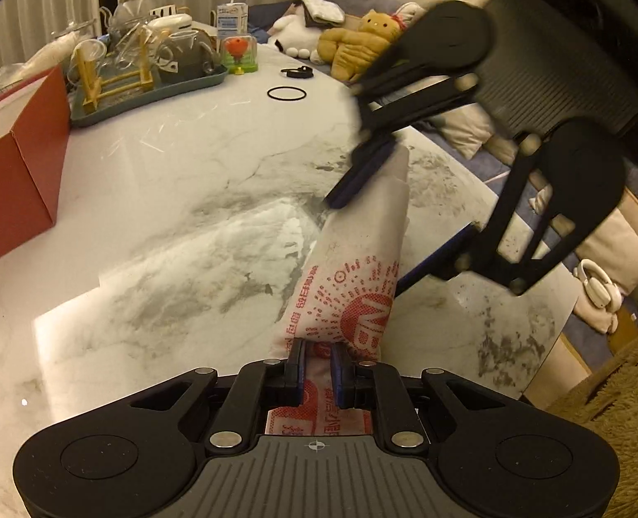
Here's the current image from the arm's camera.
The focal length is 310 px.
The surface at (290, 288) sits 205 millimeters from the camera.
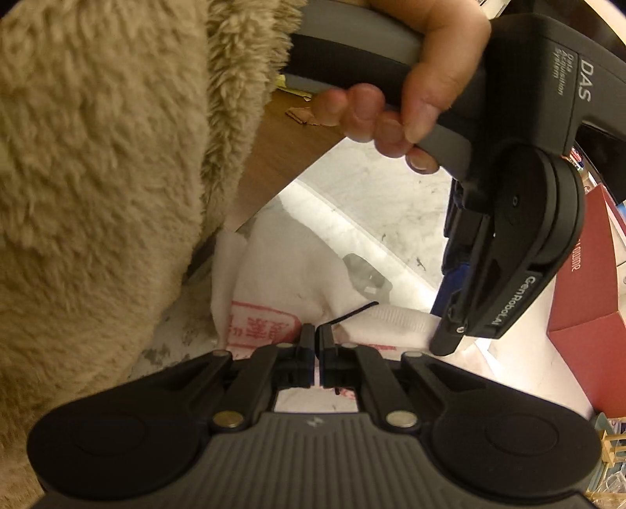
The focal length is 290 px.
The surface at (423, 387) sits 71 millimeters from the camera.
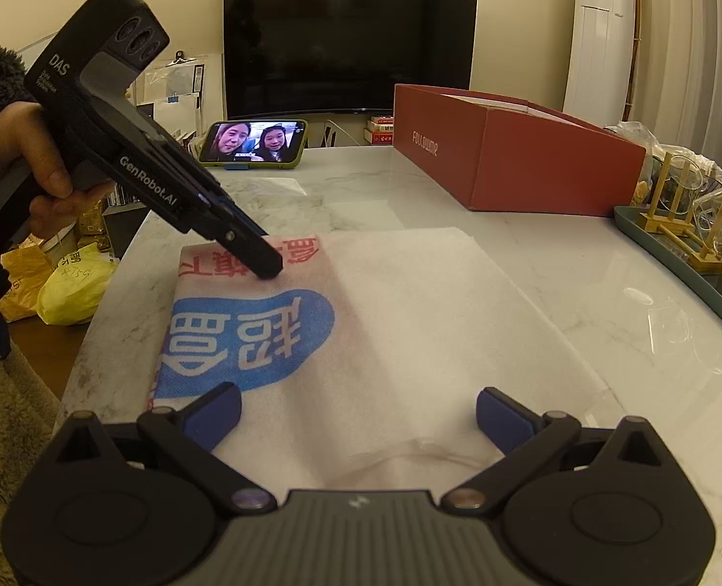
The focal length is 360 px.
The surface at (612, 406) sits 154 millimeters from the camera.
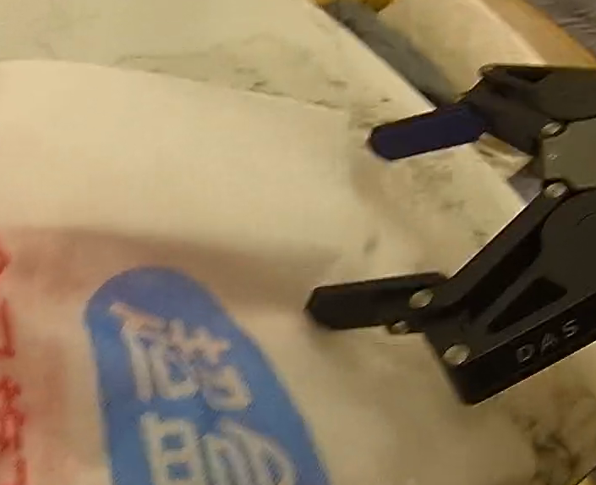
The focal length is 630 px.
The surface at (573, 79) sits 255 millimeters from the camera.
